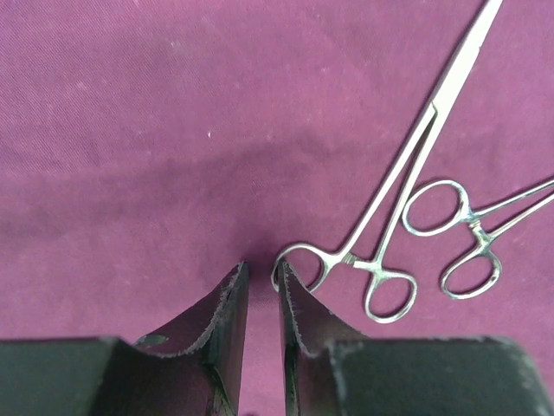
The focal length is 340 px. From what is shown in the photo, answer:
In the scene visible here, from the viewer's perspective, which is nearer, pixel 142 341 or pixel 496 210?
pixel 142 341

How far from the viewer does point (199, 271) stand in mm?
146

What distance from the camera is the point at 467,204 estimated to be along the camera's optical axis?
0.459 ft

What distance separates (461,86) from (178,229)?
120 millimetres

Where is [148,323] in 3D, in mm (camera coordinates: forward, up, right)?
(156, -53, -63)

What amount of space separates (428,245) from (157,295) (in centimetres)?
12.2

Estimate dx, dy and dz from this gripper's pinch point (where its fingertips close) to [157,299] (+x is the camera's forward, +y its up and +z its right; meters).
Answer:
(0.003, -0.015, -0.048)

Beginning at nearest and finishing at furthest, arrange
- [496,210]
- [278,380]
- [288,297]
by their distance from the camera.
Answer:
[288,297] < [496,210] < [278,380]

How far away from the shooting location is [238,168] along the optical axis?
0.422ft

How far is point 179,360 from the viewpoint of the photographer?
0.140 ft

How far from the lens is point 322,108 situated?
12.1 cm

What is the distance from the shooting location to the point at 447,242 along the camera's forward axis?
147 millimetres

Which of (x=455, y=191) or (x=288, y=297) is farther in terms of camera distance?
(x=455, y=191)

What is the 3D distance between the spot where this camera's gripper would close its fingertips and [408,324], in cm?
7.9

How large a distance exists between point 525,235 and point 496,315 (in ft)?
0.147

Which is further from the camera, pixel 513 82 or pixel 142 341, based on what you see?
pixel 513 82

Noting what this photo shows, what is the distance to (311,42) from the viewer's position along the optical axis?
0.369 feet

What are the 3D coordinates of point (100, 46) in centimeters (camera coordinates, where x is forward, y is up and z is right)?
(10.9, 5.4, -6.0)

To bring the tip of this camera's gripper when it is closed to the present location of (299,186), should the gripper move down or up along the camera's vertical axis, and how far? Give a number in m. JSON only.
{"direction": "up", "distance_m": 0.034}

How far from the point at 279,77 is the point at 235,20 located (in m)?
0.022

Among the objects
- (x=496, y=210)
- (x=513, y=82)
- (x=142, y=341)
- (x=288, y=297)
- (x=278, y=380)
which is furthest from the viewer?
(x=278, y=380)

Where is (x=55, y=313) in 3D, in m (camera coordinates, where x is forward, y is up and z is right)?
(0.151, -0.046, -0.103)

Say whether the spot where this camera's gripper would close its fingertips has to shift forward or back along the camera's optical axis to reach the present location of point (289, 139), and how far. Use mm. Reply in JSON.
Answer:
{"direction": "back", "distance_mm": 23}

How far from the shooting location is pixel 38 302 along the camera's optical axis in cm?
14.9

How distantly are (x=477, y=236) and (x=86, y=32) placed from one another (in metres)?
0.168

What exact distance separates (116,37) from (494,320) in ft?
0.669

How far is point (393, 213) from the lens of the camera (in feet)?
0.459
